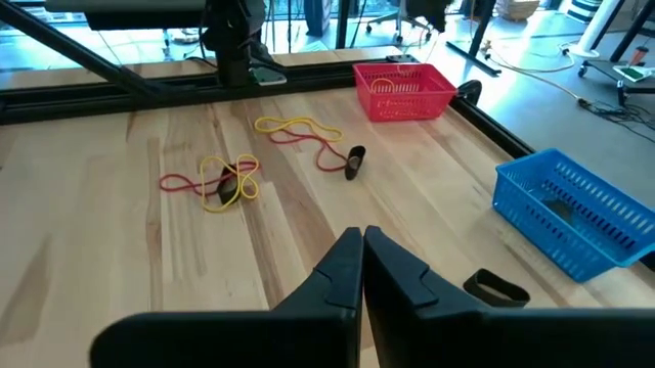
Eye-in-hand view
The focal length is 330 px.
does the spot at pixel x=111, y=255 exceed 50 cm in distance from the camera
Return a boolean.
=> False
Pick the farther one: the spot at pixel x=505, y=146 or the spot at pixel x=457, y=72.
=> The spot at pixel x=457, y=72 is the farther one.
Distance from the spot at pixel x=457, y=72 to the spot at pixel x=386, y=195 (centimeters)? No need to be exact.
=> About 285 cm.
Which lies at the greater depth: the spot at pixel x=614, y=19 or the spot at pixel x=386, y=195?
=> Probably the spot at pixel x=614, y=19.
